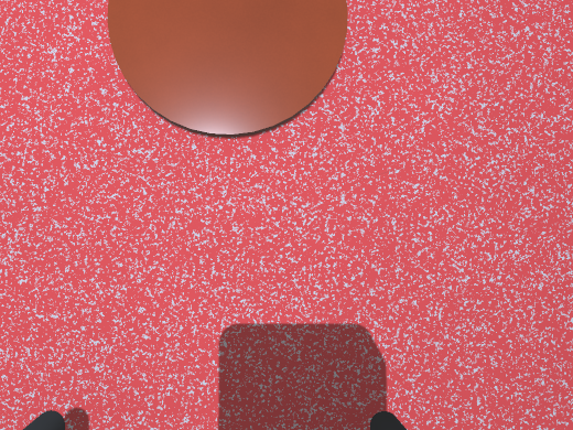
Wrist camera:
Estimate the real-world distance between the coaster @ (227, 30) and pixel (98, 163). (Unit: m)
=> Best guess: 0.078 m.
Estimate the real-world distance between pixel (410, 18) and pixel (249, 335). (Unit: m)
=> Best guess: 0.153 m.
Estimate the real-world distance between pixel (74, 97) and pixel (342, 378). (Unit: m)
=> Best guess: 0.165 m.
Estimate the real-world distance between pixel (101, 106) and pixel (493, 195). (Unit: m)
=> Best guess: 0.171 m.
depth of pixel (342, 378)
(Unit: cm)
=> 15.8 cm or so.
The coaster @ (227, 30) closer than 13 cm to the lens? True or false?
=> False
